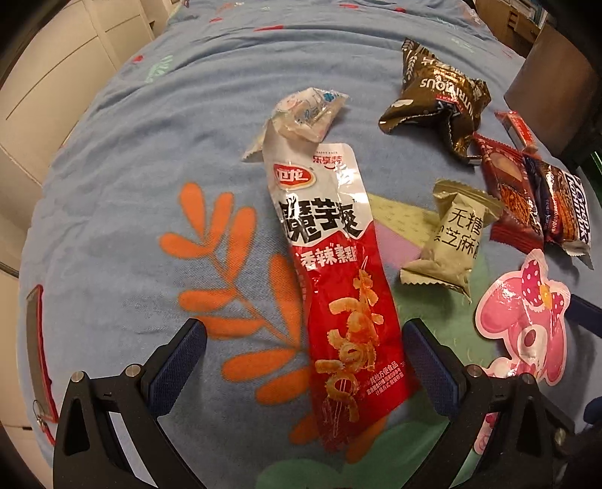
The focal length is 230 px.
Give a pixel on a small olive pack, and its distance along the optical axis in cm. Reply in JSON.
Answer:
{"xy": [452, 241], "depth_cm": 8.4}

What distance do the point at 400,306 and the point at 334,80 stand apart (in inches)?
6.56

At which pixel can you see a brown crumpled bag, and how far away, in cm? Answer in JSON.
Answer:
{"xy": [437, 90], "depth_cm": 9.1}

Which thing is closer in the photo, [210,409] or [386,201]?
[210,409]

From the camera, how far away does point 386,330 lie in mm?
89

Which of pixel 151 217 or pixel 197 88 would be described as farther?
pixel 197 88

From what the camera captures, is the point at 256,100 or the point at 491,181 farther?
the point at 256,100

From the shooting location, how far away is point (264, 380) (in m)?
0.086

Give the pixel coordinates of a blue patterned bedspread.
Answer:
[113, 158]

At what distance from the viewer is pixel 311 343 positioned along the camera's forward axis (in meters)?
0.088

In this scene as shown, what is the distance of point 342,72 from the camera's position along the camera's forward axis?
147 mm

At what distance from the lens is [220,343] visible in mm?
91

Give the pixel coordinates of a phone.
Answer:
[36,357]

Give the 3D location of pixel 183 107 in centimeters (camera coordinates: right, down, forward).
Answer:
(-9.8, -12.2, 14.5)

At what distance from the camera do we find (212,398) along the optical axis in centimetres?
8.4

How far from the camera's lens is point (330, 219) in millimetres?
99

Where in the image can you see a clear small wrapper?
(305, 113)

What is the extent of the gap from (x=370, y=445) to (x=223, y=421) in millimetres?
68

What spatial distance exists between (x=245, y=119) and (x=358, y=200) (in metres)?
0.094

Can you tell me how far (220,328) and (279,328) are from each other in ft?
0.087

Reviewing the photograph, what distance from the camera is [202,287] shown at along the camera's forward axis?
98 mm

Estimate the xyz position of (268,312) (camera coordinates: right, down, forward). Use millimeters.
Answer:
(-14, 24, 94)
